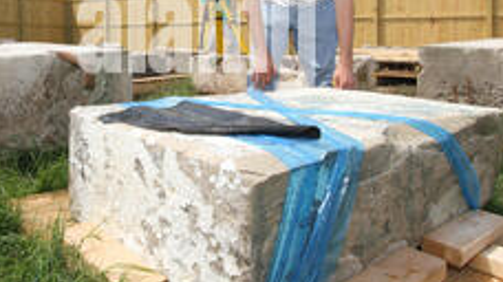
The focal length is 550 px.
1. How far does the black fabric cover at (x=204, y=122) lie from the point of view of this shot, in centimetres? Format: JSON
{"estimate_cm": 140.4}
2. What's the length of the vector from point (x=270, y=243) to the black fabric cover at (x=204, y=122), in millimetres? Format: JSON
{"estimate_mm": 395}
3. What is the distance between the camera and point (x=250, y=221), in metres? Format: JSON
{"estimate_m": 1.059}
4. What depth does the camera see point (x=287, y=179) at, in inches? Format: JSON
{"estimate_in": 43.6}
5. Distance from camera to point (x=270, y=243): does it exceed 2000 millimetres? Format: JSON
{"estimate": false}
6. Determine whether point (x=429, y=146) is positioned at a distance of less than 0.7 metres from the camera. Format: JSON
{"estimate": false}
